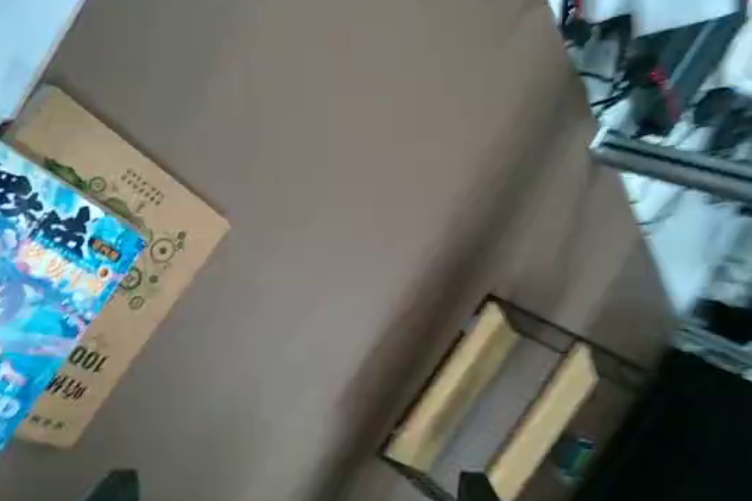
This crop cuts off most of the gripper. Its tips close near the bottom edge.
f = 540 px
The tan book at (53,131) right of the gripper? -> No
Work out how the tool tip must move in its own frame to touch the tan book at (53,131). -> Left 170 mm, up 135 mm, forward 199 mm
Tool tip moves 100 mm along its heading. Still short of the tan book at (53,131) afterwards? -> Yes
